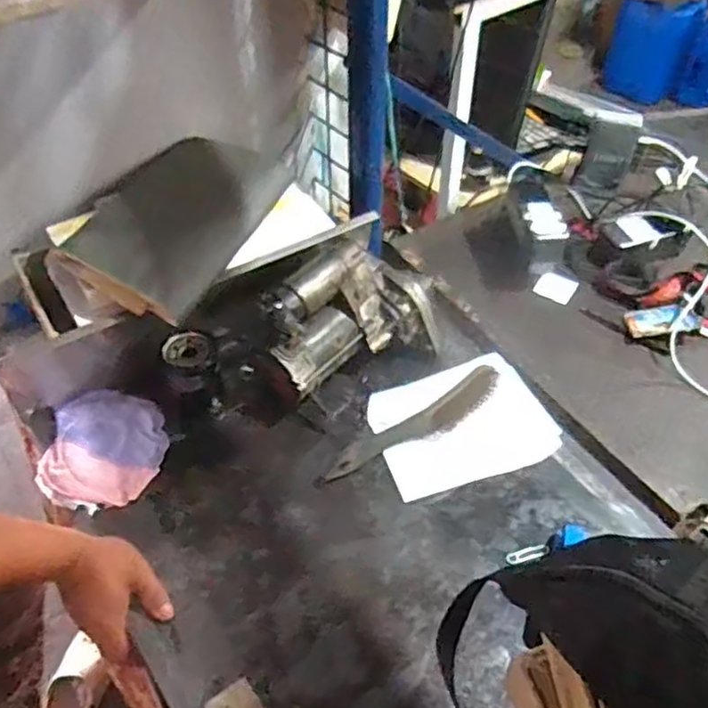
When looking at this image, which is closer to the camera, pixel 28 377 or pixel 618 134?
pixel 28 377

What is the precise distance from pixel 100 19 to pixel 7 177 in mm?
203

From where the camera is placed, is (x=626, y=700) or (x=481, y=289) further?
(x=481, y=289)

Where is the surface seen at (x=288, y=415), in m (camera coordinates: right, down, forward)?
(-0.080, 0.075, 0.856)

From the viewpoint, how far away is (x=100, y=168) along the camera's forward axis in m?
0.85

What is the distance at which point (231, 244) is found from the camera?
81.5 centimetres

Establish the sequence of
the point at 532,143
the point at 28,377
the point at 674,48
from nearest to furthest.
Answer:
the point at 28,377 < the point at 532,143 < the point at 674,48

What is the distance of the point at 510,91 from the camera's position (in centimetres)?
108.7

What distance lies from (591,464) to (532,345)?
184mm

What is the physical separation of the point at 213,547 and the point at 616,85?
2.39 meters

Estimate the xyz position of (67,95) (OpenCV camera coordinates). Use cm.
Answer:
(-31.3, -28.1, 77.4)

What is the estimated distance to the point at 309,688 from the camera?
65.0 cm

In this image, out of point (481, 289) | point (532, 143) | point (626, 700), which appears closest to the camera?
point (626, 700)

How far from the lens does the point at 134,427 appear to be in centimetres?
81.9

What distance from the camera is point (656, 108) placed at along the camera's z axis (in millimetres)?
2446

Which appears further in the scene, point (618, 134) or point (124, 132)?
point (618, 134)

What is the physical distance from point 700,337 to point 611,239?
180 millimetres

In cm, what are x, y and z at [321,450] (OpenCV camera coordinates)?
(-3.7, 11.2, 81.8)

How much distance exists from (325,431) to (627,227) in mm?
522

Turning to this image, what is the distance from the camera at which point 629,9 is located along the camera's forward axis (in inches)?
97.01

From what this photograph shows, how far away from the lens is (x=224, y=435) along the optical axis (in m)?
0.88

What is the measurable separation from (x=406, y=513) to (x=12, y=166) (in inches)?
22.91

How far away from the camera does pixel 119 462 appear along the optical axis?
2.600ft
